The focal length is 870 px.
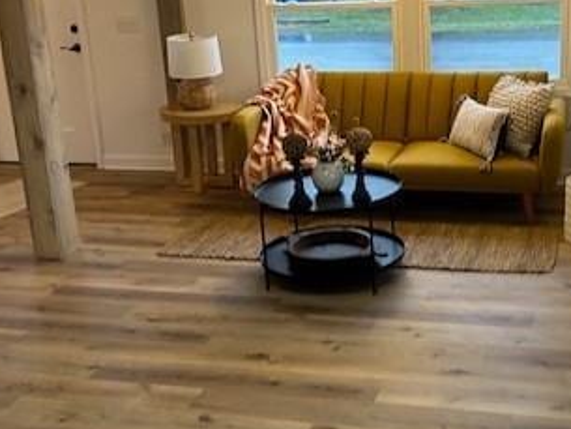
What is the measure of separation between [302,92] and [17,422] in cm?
312

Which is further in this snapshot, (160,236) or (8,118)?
(8,118)

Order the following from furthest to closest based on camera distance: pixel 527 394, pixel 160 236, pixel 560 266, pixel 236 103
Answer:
pixel 236 103, pixel 160 236, pixel 560 266, pixel 527 394

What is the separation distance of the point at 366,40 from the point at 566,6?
1.39 metres

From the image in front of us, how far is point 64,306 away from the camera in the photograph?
4415 mm

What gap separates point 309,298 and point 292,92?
1939 millimetres

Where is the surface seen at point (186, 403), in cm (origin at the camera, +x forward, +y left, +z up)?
(338, 38, -72)

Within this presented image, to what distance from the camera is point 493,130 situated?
16.7ft

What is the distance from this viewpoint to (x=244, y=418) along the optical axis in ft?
10.6

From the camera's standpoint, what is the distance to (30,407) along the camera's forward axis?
11.3 ft

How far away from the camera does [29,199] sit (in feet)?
16.4

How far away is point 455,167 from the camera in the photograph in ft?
16.6

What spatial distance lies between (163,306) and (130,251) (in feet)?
2.91

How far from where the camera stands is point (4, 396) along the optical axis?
11.7 ft

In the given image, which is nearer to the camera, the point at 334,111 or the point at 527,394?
the point at 527,394

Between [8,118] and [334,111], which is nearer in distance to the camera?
[334,111]

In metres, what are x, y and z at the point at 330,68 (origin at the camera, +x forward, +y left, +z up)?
(6.20, -0.33, 1.05)

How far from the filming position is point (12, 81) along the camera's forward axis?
15.6 ft

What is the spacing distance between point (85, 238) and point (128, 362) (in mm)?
1802

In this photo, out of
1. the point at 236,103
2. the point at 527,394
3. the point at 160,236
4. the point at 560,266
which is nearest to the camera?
the point at 527,394

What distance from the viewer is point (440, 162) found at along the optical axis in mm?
5116

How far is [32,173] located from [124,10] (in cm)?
207

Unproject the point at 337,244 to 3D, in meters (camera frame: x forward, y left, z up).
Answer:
(4.59, -0.28, -0.16)
